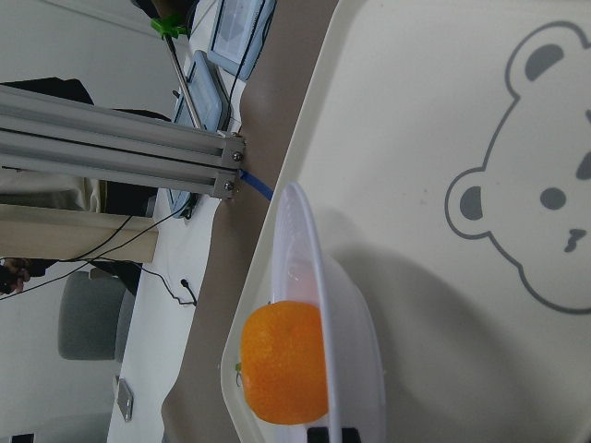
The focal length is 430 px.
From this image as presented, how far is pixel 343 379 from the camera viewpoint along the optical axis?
0.494 ft

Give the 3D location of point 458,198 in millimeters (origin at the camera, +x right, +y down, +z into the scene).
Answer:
(80, -10, 209)

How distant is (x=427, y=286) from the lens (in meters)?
0.219

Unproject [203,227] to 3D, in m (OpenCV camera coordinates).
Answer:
(-0.125, 0.010, 0.576)

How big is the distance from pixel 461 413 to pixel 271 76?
32.9cm

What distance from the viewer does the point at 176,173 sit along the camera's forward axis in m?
0.419

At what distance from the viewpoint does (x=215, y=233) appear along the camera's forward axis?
49.3cm

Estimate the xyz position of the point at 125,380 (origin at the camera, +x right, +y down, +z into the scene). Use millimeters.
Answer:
(-371, 350, 925)

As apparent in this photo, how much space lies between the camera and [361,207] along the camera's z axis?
10.70 inches

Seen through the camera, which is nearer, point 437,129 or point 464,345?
point 464,345

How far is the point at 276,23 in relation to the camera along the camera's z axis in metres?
0.412

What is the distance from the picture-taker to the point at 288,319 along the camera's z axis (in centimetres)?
20.5

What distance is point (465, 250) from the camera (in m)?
0.202

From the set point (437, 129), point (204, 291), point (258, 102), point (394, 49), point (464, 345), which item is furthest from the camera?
point (204, 291)

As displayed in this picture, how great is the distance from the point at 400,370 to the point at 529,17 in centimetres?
18.3

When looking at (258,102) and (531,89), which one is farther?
(258,102)

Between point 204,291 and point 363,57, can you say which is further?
point 204,291

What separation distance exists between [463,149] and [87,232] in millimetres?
777

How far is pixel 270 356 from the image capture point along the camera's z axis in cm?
19.7

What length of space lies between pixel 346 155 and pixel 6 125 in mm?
281

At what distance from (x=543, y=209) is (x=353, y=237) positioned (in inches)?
4.79

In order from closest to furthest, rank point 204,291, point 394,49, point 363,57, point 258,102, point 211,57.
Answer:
point 394,49
point 363,57
point 258,102
point 204,291
point 211,57

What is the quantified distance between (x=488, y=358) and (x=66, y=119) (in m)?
0.365
